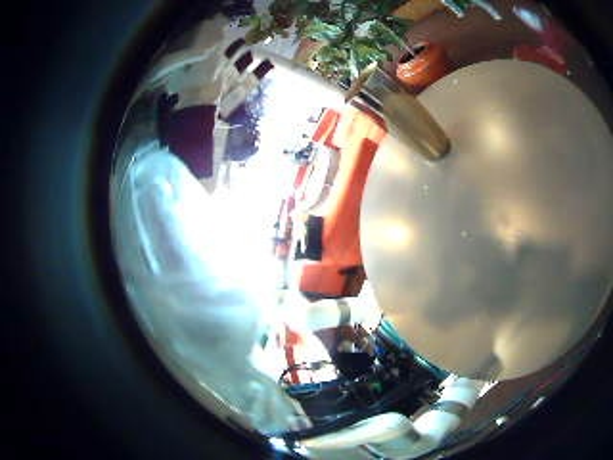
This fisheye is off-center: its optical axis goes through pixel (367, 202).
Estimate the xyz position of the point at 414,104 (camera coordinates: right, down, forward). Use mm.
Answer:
(96, -203, 253)

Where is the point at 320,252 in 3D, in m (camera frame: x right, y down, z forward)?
(-0.369, 0.386, 1.053)

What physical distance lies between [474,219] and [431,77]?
1.749 m

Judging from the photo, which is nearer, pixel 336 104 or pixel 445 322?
pixel 445 322

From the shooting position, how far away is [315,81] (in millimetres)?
2046

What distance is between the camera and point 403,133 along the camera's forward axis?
29.9 centimetres

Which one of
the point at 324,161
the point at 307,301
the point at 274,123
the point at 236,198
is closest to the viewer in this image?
the point at 307,301

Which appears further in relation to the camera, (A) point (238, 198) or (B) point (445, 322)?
(A) point (238, 198)

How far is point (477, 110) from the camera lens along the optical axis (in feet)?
0.948

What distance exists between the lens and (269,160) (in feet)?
13.706

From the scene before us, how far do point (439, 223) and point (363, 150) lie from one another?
2.784 ft

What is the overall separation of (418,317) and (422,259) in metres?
0.148

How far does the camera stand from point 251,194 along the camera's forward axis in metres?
3.764

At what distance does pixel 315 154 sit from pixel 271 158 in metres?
1.589

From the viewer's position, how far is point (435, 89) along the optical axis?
1.376 ft

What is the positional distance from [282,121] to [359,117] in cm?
395.1

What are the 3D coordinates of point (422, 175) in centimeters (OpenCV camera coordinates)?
(15.9, -8.0, 40.3)

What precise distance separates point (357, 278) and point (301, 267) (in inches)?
25.67

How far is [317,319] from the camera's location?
0.337 m

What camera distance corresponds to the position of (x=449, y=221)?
308 millimetres

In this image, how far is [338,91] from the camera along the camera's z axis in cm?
234.4

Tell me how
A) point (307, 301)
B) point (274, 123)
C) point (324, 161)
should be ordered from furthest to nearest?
point (274, 123) → point (324, 161) → point (307, 301)
